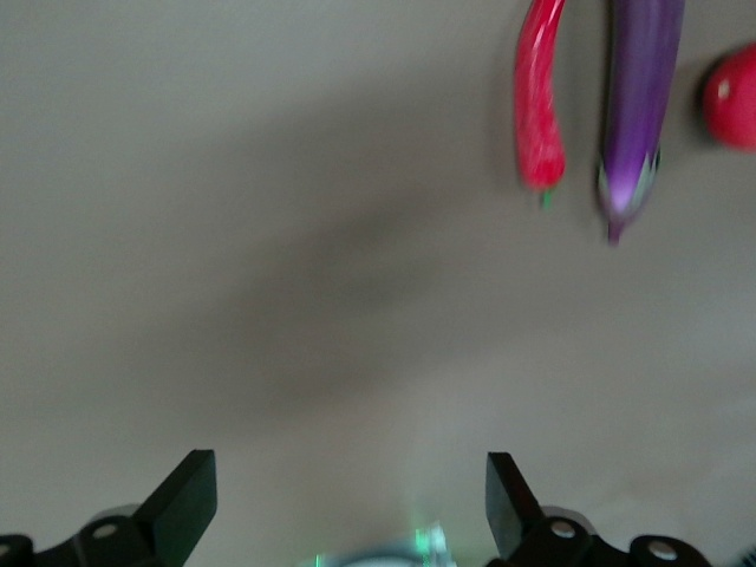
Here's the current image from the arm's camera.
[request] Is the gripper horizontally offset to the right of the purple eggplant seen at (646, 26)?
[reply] No.
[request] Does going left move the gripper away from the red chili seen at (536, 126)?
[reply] Yes.
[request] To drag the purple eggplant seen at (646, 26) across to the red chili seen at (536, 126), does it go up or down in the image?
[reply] Down.
